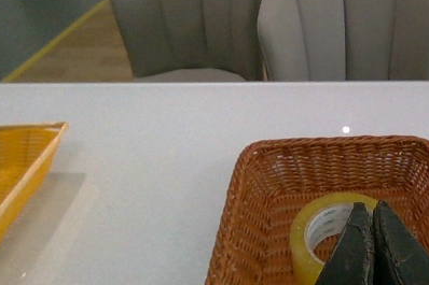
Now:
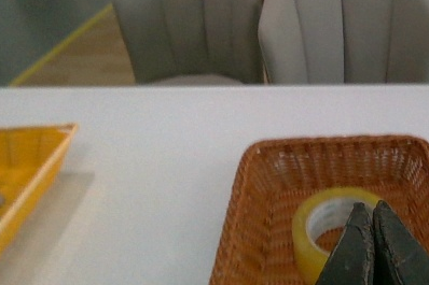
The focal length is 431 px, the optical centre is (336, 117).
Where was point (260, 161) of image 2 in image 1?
[257, 163]
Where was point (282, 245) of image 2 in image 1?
[280, 253]
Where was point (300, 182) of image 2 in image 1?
[299, 184]
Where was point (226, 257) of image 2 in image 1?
[220, 268]
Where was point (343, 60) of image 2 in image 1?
[344, 55]
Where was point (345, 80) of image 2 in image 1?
[347, 76]
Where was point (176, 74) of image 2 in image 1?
[174, 68]
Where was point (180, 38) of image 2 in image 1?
[178, 30]
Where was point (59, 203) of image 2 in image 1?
[48, 206]
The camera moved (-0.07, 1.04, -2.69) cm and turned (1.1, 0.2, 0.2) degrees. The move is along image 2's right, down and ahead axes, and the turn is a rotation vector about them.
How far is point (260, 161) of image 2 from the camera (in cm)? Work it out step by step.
In image 1: (257, 163)
Lens distortion: small
Without the rotation = (257, 163) rotated by (-1.1, -0.2, -0.2) degrees = (255, 172)
Shift in y = 172 - 161 = 11 px
Pixels from centre = 172 - 117 = 55 px
Depth = (focal length * move down - pixels from centre * move ahead) / shift = (431 * 1.04 - 55 * (-2.69)) / 11 = (448.24 - (-147.95)) / 11 = 596.19 / 11 = 54.2 cm
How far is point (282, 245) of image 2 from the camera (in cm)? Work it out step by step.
In image 1: (280, 253)
Lens distortion: small
Without the rotation = (280, 253) rotated by (-1.1, -0.2, -0.2) degrees = (279, 262)
Shift in y = 262 - 245 = 17 px
Pixels from centre = 262 - 117 = 145 px
Depth = (focal length * move down - pixels from centre * move ahead) / shift = (431 * 1.04 - 145 * (-2.69)) / 17 = (448.24 - (-390.05)) / 17 = 838.29 / 17 = 49.3 cm
